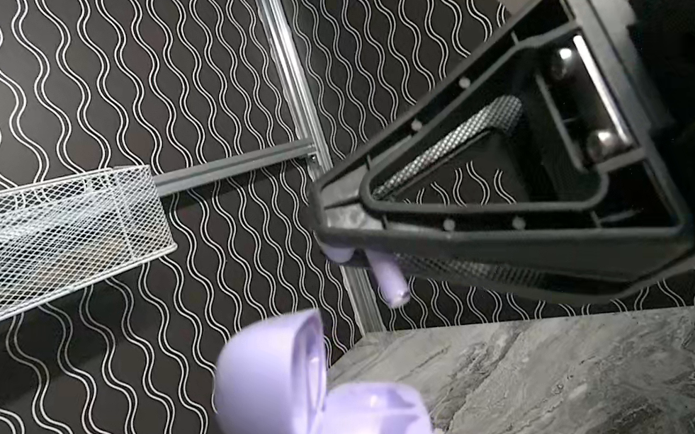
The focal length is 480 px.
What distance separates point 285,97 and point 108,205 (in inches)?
20.45

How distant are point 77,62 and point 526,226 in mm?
770

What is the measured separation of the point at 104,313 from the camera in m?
0.677

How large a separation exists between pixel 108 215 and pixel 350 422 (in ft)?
1.835

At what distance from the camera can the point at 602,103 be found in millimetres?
101

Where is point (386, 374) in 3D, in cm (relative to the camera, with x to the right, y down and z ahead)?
(6.8, 24.4, 79.9)

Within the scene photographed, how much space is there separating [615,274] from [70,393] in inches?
27.21

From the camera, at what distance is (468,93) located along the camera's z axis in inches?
4.53

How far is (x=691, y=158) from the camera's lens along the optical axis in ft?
0.285

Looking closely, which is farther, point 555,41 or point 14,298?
point 14,298

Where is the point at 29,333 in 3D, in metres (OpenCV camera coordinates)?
(-0.381, 0.131, 0.609)

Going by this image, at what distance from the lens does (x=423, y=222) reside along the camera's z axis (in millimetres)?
112

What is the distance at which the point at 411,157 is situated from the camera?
120mm

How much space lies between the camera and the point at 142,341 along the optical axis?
707mm

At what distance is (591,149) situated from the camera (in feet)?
0.338

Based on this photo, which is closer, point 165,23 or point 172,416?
point 172,416

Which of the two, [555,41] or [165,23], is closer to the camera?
[555,41]
